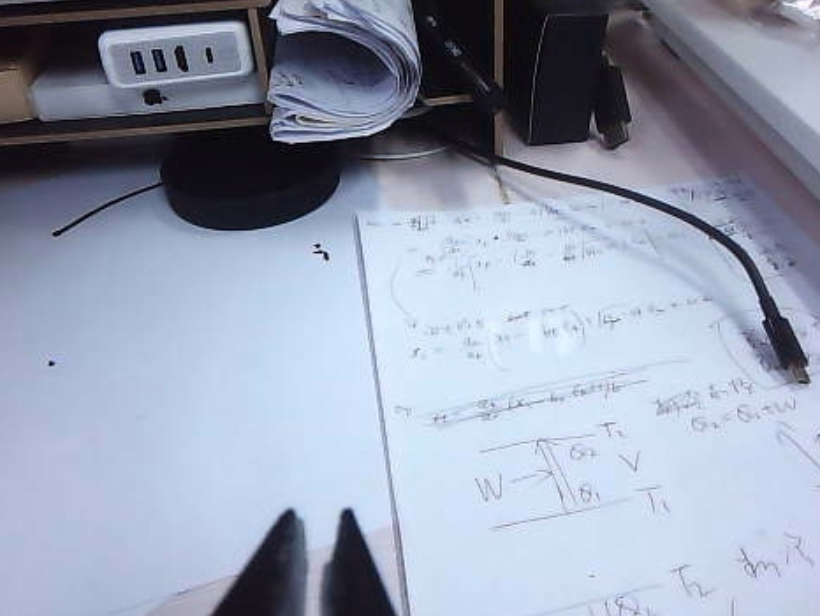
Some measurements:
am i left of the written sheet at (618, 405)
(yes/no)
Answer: yes
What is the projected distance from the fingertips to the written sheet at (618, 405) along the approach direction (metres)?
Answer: 0.159 metres
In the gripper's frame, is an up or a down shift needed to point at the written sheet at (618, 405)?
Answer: down
